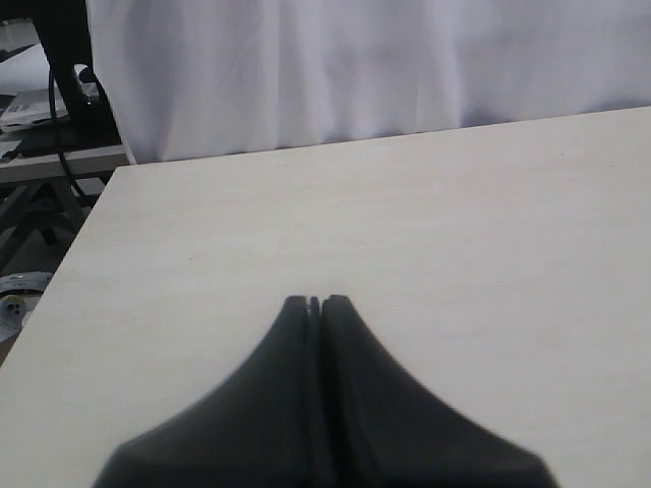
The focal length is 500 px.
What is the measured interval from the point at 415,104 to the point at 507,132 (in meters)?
0.13

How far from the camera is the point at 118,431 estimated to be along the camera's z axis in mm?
336

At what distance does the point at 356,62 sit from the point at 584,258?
356mm

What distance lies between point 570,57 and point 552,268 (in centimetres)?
37.6

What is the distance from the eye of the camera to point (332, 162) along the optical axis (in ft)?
2.12

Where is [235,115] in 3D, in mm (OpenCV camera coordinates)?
(-117, -141, 665)

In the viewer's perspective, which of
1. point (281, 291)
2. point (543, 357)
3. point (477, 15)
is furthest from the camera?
point (477, 15)

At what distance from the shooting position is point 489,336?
37.4 cm

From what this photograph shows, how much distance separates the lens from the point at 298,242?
501 millimetres

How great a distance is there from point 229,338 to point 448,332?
0.17 metres

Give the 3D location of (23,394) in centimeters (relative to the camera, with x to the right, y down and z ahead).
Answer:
(-22.0, 12.8, 37.2)

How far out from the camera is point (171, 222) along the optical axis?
22.05 inches

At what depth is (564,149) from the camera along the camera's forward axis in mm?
612

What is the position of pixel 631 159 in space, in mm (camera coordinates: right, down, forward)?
(351, -71, 577)

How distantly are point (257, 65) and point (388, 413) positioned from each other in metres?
0.61

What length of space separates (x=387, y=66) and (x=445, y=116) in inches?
4.30

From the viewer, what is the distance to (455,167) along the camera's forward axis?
1.972 ft

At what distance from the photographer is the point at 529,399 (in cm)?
32.6

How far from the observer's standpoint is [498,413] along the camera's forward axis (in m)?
0.32

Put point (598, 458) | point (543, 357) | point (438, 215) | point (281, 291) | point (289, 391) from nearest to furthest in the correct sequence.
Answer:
point (289, 391) < point (598, 458) < point (543, 357) < point (281, 291) < point (438, 215)

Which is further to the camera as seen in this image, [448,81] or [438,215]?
[448,81]

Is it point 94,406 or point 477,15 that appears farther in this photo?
point 477,15

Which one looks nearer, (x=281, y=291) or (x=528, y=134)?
(x=281, y=291)
